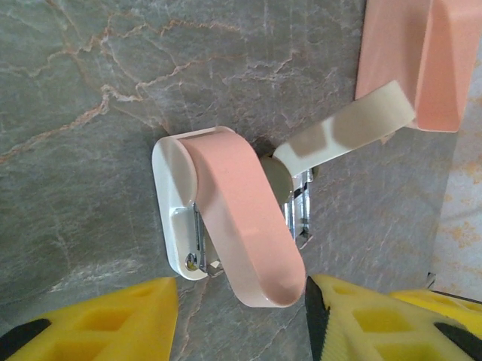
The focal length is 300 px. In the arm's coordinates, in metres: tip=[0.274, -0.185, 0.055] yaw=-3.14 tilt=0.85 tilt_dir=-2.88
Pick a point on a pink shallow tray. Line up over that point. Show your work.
Pink shallow tray: at (420, 43)
Going straight down, the gripper lands at: (241, 290)
Gap right in the picture ≈ 0.165 m
Gap up in the picture ≈ 0.092 m
Picture right, in the arm's axes = (cos(yaw), sin(yaw)) = (cos(-3.14), sin(-3.14)) = (-1.000, -0.002)
Picture up, in the arm's axes = (-sin(yaw), cos(yaw)) = (0.002, -1.000)
Move = gap right * picture right + gap up * picture up = 0.165 * (-1.000, -0.002) + 0.092 * (0.002, -1.000) = (-0.165, -0.092) m
Target = tip + move = (0.274, -0.185) + (-0.165, -0.092) = (0.109, -0.277) m
Distance to move = sqrt((-0.165)^2 + (-0.092)^2) = 0.189 m
Already lined up (within 0.02 m)? 0.189 >= 0.02, so no
